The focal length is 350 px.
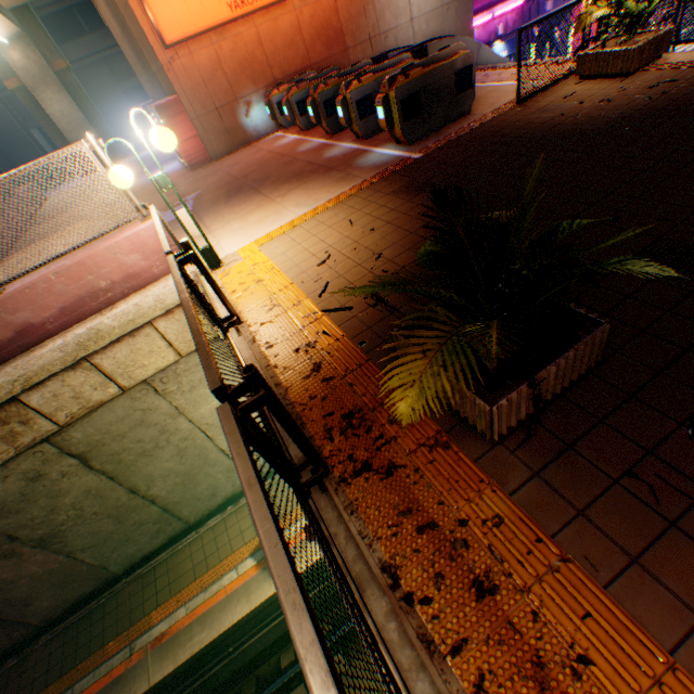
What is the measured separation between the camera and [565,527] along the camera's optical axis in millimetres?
1958

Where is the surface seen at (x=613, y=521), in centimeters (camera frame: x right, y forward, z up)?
(147, 191, -96)

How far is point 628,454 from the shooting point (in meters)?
2.12

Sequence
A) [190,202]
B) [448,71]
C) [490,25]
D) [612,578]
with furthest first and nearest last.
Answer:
[490,25], [190,202], [448,71], [612,578]

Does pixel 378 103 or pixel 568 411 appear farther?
pixel 378 103

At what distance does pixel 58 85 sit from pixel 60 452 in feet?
73.6

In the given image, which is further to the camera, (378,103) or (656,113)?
(378,103)

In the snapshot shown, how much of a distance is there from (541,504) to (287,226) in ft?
18.5

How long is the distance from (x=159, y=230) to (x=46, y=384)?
3773mm

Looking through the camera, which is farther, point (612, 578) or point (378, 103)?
point (378, 103)

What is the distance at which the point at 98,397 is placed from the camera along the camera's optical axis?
21.0 ft

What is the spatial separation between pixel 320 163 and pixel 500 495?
27.4 ft

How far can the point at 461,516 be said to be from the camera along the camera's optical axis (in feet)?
7.04

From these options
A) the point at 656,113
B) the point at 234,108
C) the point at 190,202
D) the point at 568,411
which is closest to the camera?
the point at 568,411

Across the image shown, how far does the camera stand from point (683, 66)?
588cm

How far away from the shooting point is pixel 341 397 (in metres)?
3.09

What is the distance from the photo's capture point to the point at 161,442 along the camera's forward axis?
762 centimetres

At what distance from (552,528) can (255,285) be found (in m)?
4.38

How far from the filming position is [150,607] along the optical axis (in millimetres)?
8477

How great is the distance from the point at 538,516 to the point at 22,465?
27.7ft

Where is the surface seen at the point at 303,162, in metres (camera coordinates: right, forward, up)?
(-1.13, 8.91, 4.75)

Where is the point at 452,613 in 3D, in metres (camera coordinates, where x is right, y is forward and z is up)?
(0.56, 1.84, -1.41)

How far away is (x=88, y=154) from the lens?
16.1 feet
